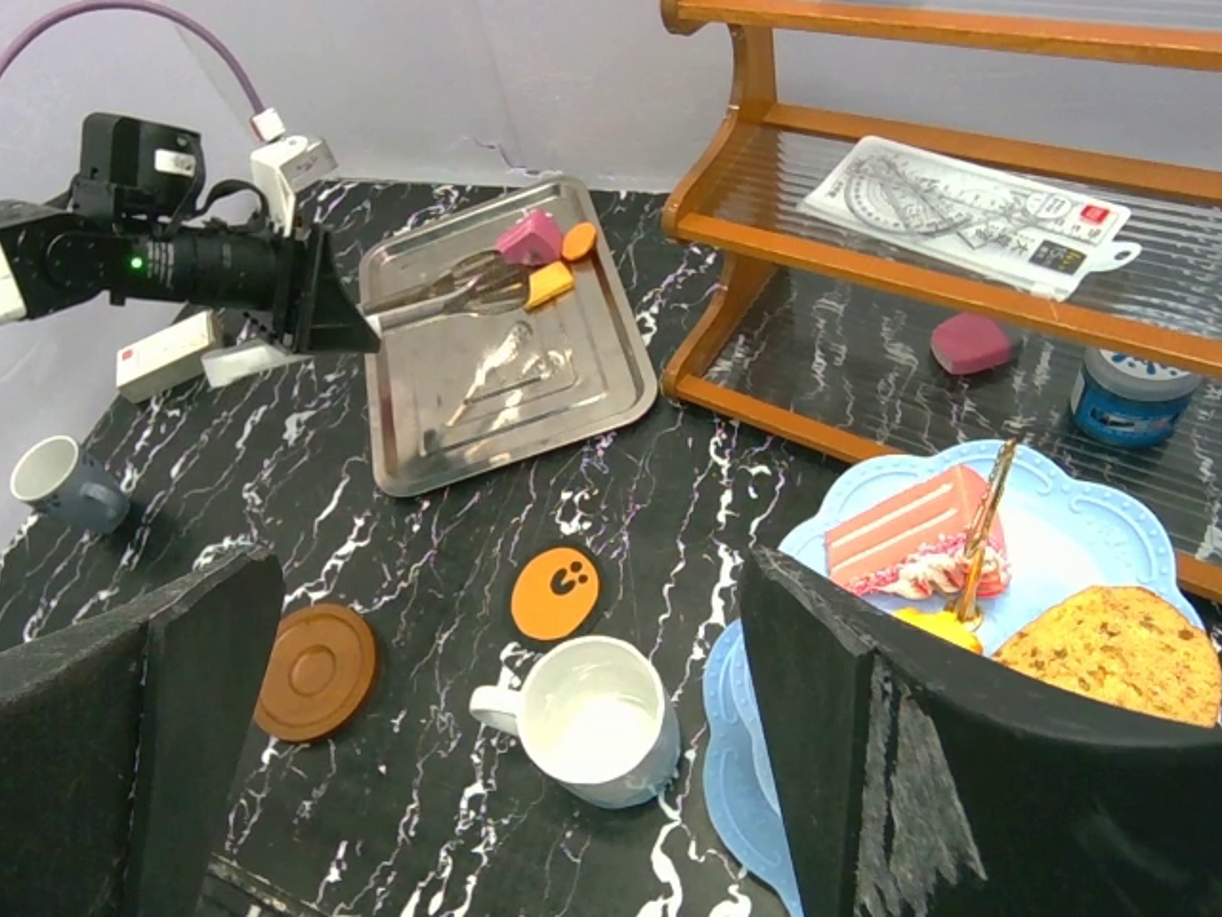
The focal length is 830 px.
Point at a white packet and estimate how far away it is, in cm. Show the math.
Position in the image: (967, 201)
Edges: (824, 178), (1127, 263)
Size in the image = √((1127 − 824)² + (263 − 178)²) = 315 px
Real size ≈ 18.8 cm
Depth = focal length × real size ÷ size in the image = 830 × 18.8 ÷ 315 = 49.5 cm
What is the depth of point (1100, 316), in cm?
44.6
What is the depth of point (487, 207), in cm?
89.5
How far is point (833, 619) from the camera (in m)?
0.105
